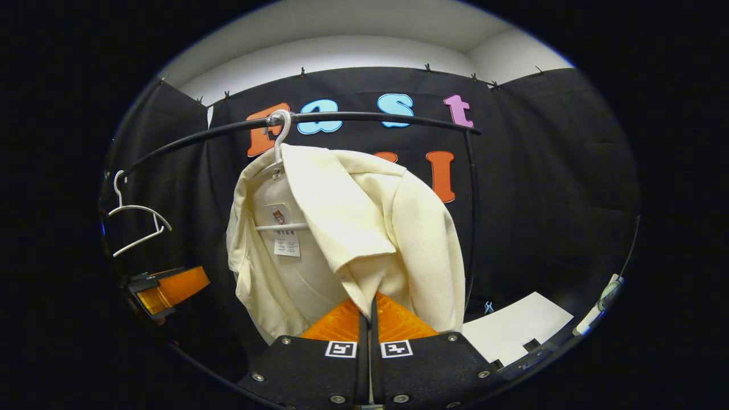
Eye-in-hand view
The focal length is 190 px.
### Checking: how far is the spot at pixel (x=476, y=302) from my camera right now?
1102 mm

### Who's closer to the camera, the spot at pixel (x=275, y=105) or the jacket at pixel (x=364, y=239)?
the jacket at pixel (x=364, y=239)

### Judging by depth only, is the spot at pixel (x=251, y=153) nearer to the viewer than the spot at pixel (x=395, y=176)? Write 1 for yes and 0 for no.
0

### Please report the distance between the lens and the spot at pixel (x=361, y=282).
146 mm

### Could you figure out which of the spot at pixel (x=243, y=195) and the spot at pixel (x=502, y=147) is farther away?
the spot at pixel (x=502, y=147)

